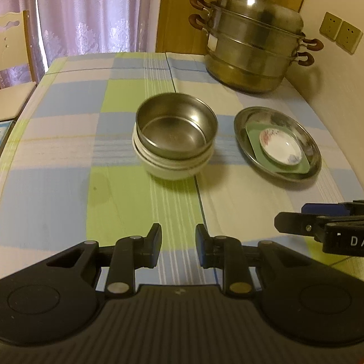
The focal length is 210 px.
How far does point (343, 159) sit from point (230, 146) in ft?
1.190

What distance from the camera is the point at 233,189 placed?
352 mm

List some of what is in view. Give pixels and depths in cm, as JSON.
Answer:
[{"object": "steel plate", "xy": [277, 123], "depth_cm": 45.3}, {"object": "white bowls", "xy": [173, 165], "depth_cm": 27.5}, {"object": "little floral dish", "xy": [282, 147], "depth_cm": 42.1}, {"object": "table", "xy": [44, 196], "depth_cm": 28.7}, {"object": "steel bowl", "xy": [176, 127], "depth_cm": 31.9}, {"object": "green square plate", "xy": [294, 167], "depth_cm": 39.5}]

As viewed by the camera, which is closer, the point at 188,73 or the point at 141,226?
the point at 141,226

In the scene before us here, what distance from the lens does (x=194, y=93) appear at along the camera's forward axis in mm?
499

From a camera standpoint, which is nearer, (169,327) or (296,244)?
(169,327)

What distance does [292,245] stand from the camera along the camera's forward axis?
304mm

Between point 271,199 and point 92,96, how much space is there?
455 mm

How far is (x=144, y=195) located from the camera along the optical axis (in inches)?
12.65

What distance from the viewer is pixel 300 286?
0.055 metres

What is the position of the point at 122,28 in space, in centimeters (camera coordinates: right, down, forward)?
(-42.5, -109.2, 115.2)

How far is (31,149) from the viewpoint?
330mm

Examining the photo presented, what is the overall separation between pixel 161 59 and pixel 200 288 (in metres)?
0.694

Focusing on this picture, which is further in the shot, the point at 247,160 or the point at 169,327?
the point at 247,160

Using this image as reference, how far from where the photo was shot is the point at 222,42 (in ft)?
1.467

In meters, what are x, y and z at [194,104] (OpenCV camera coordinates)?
(0.019, -0.119, 0.308)

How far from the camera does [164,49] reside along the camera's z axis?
621mm

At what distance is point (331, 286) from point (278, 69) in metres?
0.581
